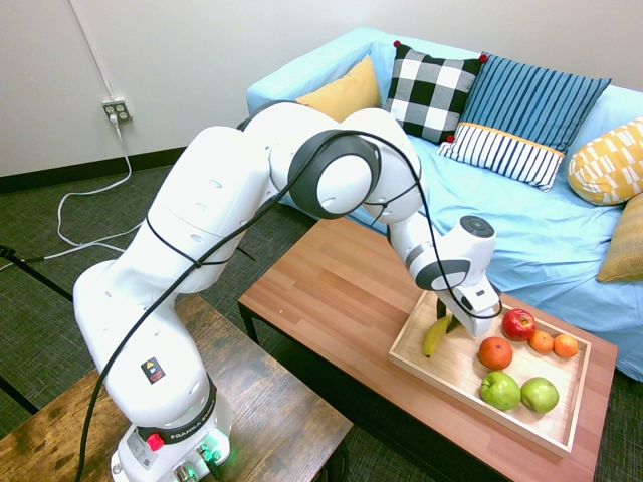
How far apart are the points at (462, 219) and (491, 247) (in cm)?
7.8
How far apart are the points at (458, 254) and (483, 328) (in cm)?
21.3
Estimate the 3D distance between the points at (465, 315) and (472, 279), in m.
0.11
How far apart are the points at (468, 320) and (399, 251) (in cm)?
23.3
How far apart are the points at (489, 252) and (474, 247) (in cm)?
4.4
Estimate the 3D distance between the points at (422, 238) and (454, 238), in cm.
6.2
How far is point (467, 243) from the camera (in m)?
0.77
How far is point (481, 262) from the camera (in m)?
0.80
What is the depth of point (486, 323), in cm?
86.6
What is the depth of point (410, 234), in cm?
82.2
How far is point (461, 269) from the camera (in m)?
0.77
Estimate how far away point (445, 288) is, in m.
0.79
